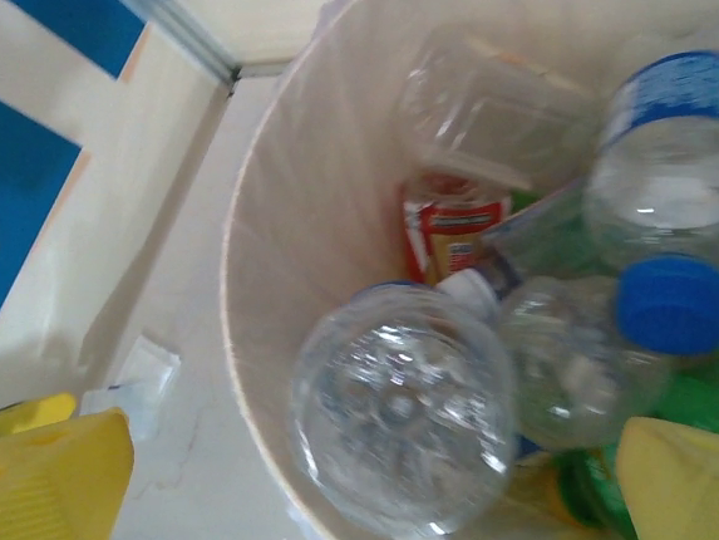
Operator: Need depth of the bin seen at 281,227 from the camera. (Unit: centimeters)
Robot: 21.7 centimeters
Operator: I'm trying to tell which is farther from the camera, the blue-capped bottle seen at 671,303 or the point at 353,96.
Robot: the point at 353,96
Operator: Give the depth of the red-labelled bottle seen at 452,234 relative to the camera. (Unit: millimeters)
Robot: 261 millimeters
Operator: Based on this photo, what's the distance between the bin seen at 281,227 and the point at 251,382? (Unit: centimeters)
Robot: 7.0 centimeters
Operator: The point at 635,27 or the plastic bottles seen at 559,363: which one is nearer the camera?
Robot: the plastic bottles seen at 559,363
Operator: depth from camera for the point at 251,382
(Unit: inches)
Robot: 7.0 inches
